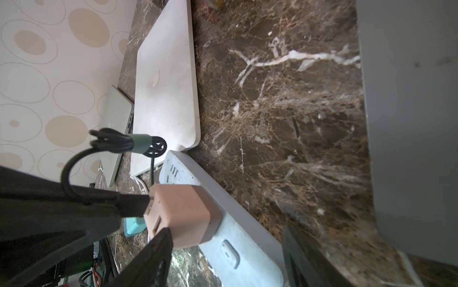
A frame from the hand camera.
Q: how much do we translate the arm in the plane normal to the approach direction to target the black USB plug near <133, 202>
A: left 6.3 cm and up 0.8 cm
Q: Compute the distance along the gripper's forward axis from the finger tips to the black USB plug near <133, 202>.
A: 1.5 cm
